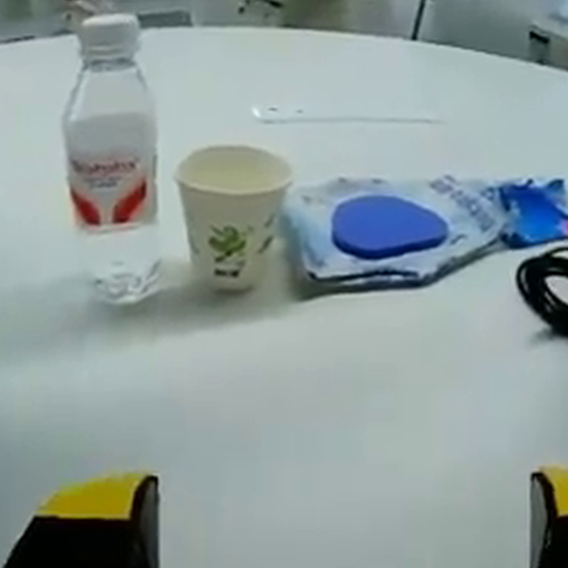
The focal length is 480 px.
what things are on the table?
bottle, cup, soft pack, cable, thin flat strip
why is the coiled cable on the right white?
the coiled cable is actually black, not white.
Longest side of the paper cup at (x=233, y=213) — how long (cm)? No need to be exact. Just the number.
10
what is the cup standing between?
the bottle and the soft pack
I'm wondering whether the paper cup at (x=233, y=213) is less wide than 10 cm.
Yes
